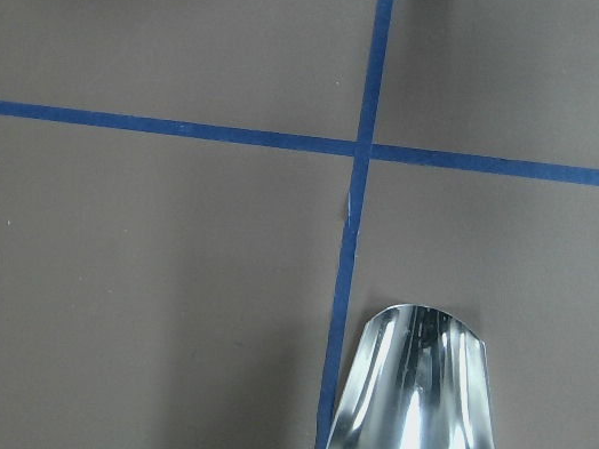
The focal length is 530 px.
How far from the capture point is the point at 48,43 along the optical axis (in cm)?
37.3

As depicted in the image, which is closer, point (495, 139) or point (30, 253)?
point (495, 139)

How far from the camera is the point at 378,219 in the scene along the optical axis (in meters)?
0.345

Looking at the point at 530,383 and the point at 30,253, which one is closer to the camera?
the point at 530,383

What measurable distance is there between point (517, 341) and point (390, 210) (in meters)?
0.113

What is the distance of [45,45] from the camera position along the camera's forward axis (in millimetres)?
373

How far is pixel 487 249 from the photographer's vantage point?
0.338m

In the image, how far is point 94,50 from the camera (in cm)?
36.9

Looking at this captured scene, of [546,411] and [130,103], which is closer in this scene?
[546,411]

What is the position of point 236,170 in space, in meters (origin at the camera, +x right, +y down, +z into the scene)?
(-0.043, -0.036, 0.356)

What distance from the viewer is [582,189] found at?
1.091 feet

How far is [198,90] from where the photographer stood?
360 millimetres

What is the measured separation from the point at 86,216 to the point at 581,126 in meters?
0.331

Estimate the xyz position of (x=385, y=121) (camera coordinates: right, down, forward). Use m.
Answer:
(0.056, -0.067, 0.346)

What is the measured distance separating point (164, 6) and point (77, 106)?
0.093 meters

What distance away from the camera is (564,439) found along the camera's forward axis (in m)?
0.330

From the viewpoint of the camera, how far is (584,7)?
334 mm

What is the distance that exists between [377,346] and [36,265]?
0.245 meters

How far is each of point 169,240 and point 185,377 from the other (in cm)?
9.4

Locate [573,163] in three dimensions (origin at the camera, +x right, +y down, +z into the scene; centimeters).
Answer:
(16.9, -3.7, 33.3)

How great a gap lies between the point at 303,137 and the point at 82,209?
0.163 meters
